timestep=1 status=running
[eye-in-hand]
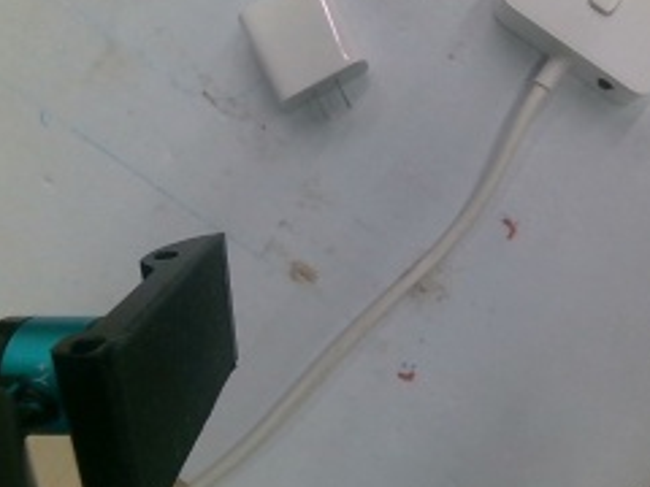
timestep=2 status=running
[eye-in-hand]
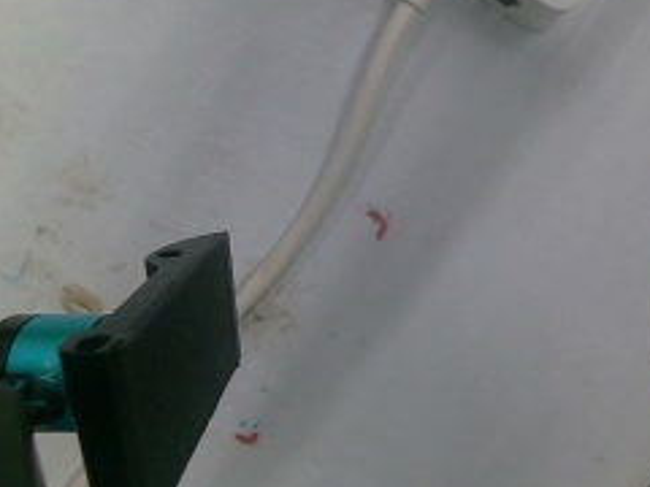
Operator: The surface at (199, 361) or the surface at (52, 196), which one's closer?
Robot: the surface at (199, 361)
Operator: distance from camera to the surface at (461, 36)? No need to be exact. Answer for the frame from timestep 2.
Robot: 20 cm
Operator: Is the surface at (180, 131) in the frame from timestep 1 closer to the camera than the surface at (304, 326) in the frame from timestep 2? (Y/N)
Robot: N
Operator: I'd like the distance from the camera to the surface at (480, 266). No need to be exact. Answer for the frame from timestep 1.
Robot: 30 cm
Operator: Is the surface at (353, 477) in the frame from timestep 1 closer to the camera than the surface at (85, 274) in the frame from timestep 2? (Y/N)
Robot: N
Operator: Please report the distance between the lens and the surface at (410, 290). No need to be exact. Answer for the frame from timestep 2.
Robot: 21 cm
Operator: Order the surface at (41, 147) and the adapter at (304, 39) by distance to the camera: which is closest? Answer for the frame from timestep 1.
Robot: the adapter at (304, 39)
